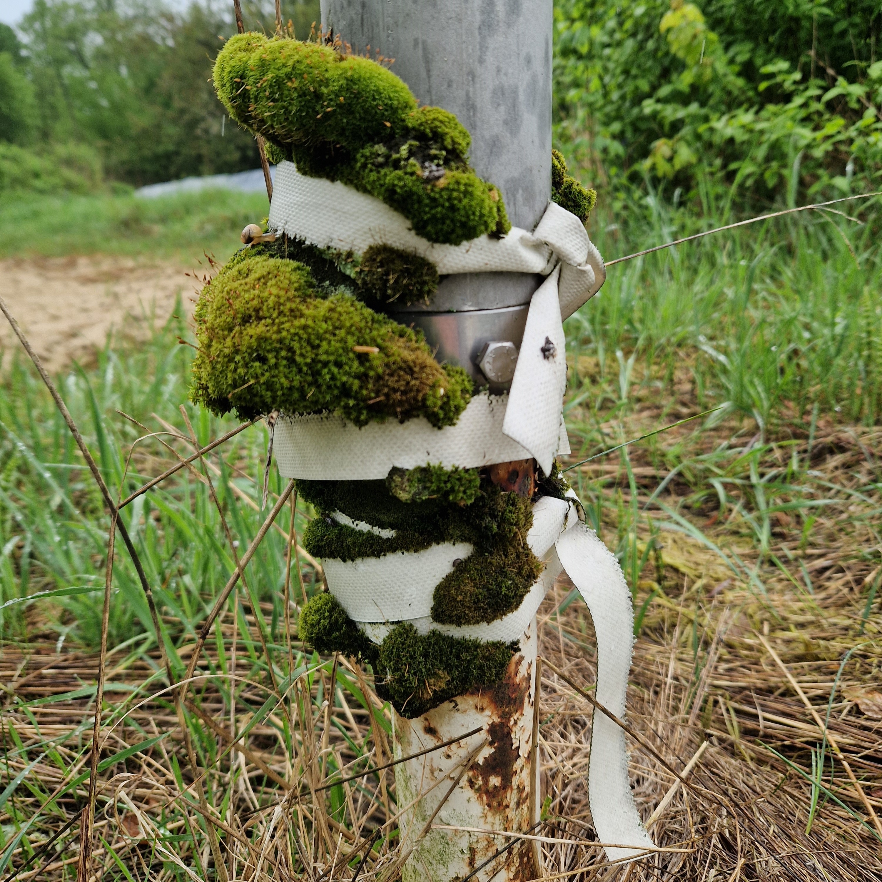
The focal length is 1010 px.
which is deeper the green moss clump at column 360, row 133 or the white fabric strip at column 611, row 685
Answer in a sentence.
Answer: Of the two, the green moss clump at column 360, row 133 and the white fabric strip at column 611, row 685, the farther is the white fabric strip.
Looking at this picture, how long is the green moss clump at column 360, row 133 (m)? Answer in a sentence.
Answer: The object referred to as the green moss clump at column 360, row 133 is roughly 0.100 m long.
